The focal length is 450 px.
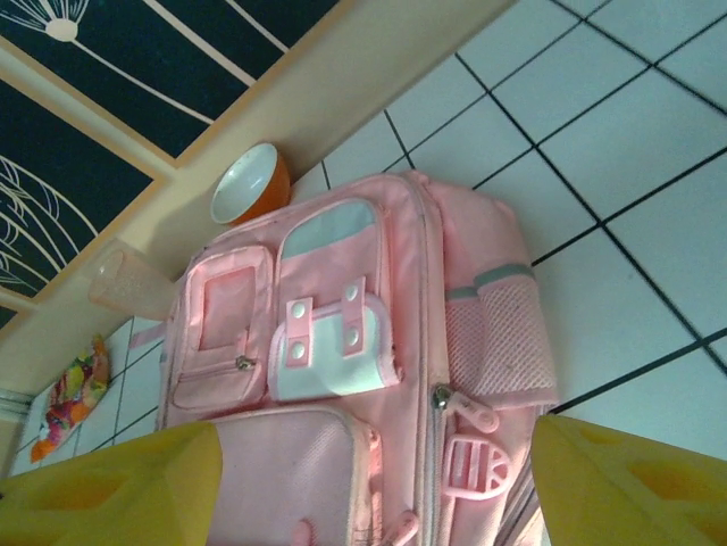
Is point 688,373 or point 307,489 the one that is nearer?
point 688,373

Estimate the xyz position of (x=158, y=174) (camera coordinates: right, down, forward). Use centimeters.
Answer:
(-26.8, -13.5, 58.3)

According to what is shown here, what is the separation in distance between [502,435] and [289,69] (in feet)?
1.499

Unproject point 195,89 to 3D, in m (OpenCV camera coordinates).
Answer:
(-0.194, -0.219, 0.518)

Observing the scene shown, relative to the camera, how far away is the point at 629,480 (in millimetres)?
64

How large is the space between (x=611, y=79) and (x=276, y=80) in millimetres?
354

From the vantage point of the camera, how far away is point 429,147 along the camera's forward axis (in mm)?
457

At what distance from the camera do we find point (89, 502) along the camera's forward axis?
0.071 meters

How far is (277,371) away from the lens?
354 millimetres

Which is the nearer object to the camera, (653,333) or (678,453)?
(678,453)

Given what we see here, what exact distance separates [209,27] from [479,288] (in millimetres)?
407

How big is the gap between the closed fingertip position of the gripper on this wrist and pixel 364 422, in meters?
0.201

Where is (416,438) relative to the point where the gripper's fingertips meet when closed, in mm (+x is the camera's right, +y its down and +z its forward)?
(30, 61, 174)

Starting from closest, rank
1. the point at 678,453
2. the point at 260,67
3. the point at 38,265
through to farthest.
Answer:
the point at 678,453 < the point at 260,67 < the point at 38,265

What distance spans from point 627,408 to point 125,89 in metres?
0.567

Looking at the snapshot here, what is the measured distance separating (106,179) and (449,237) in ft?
1.573

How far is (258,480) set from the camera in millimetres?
310

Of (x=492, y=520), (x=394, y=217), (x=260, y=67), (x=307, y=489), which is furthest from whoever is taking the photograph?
(x=260, y=67)

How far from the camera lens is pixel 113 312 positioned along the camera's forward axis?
736 mm

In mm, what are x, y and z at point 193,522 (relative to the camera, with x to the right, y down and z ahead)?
(-31, 45, 82)

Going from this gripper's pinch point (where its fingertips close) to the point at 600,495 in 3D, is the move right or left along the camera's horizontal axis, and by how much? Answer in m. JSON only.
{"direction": "right", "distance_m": 0.034}

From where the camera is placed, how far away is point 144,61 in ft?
1.598

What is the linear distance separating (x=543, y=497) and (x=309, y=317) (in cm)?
27.7

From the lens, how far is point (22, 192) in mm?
565

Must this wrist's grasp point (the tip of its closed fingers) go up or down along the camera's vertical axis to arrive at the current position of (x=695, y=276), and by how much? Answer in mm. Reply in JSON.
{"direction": "up", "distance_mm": 35}

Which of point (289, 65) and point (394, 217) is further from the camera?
point (289, 65)

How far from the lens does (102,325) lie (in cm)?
75.1
